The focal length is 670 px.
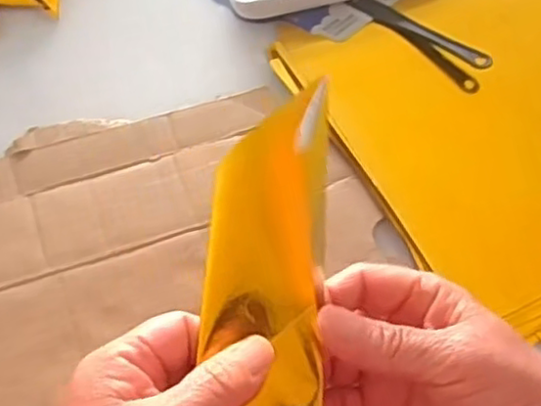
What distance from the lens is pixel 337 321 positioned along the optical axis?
0.273m

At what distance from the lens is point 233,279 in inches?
11.50

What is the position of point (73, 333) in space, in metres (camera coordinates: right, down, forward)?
(-0.111, 0.073, 0.378)

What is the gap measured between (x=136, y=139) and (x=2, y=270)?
120 millimetres

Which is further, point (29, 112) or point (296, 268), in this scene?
point (29, 112)

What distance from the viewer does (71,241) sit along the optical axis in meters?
0.405

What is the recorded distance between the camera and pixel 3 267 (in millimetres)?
391

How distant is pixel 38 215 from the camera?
0.409m

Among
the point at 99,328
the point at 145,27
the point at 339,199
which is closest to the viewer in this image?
the point at 99,328

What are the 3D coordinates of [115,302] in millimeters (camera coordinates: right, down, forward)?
(-89, 57, 387)

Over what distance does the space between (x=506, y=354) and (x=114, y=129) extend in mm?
289

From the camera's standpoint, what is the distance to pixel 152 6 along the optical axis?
51.6cm

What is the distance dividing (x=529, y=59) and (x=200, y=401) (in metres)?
0.370

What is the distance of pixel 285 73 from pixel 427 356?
10.52 inches

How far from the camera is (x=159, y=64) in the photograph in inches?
19.12

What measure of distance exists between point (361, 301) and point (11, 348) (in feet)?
0.660

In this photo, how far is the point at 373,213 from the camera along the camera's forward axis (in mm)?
423

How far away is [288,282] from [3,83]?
285 millimetres

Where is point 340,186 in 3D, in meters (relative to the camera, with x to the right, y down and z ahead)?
(0.045, -0.011, 0.434)

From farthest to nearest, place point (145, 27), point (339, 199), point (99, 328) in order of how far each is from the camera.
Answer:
point (145, 27)
point (339, 199)
point (99, 328)

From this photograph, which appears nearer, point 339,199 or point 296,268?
point 296,268

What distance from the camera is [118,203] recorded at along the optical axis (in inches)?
16.55

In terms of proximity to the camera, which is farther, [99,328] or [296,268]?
[99,328]
